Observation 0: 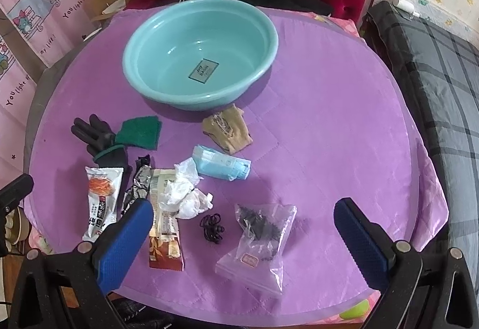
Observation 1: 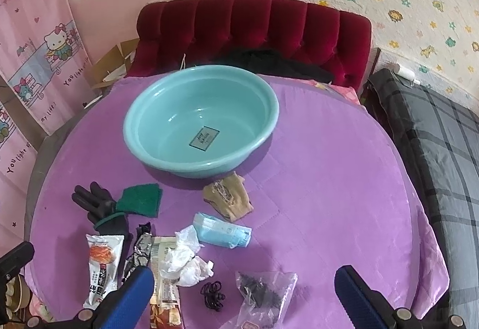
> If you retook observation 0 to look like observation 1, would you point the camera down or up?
up
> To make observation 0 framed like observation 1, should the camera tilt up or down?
up
